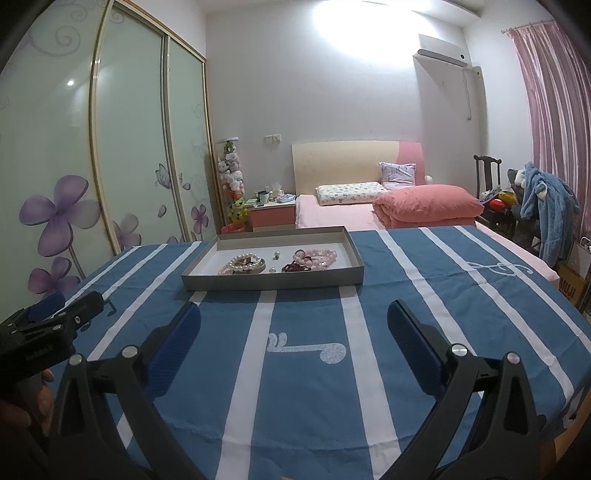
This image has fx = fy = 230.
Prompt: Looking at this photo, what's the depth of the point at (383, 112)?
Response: It's 2107 millimetres away.

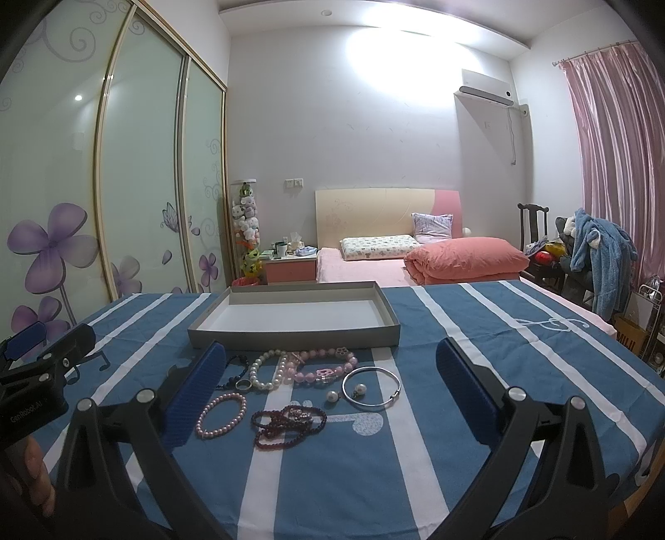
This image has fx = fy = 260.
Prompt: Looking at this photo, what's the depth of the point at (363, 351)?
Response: It's 352 millimetres away.

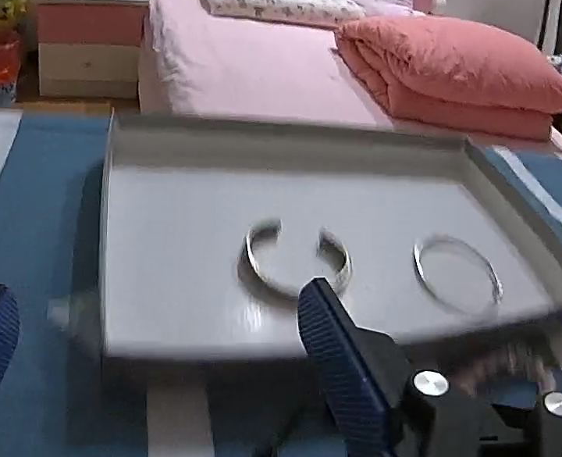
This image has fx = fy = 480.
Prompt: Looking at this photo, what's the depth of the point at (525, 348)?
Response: It's 284 millimetres away.

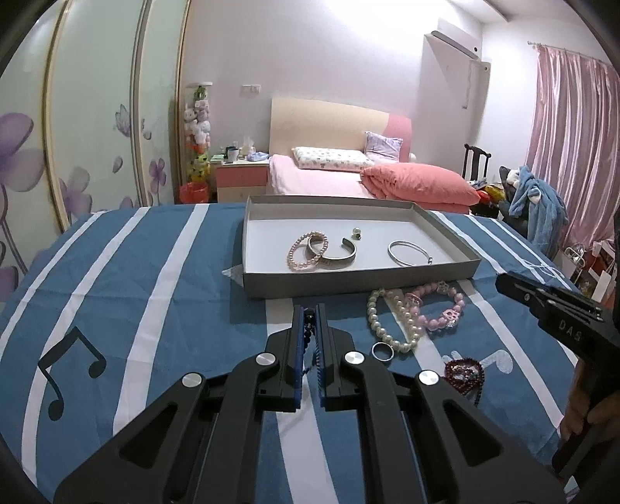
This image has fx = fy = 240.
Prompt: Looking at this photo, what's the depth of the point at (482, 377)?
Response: It's 164 millimetres away.

